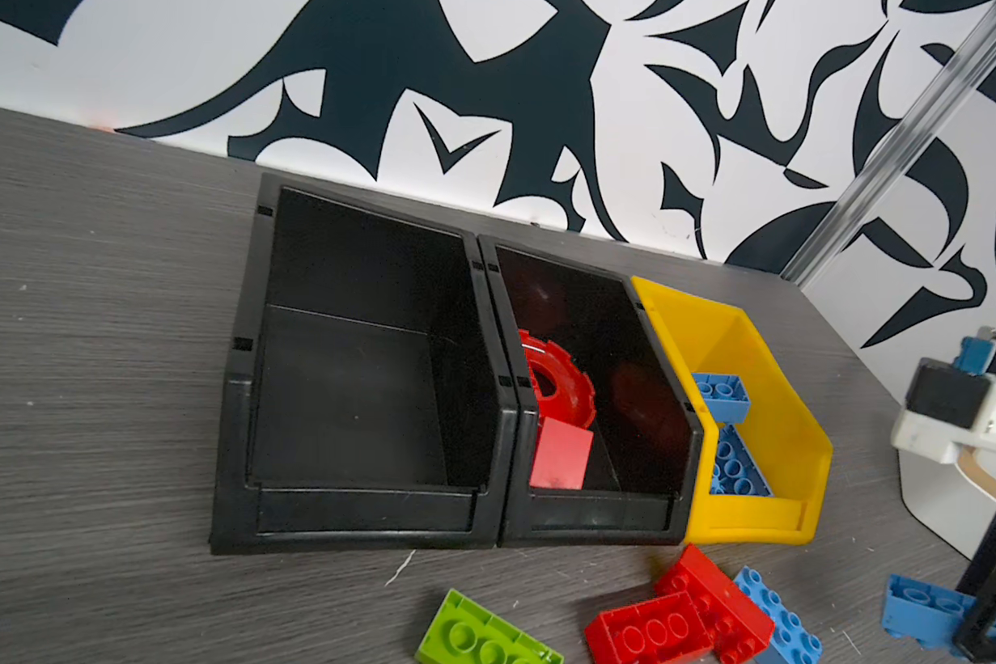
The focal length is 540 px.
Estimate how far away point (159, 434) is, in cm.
26.2
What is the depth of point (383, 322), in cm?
37.6
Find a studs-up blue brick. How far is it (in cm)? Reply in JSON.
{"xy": [793, 655], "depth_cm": 33.0}
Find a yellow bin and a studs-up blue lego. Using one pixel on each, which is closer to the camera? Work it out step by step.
Yellow bin: at (712, 341), depth ~ 45.7 cm
Studs-up blue lego: at (922, 611), depth ~ 30.5 cm
Depths: 30.5 < 45.7
Closer: studs-up blue lego
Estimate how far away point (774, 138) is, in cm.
67.6
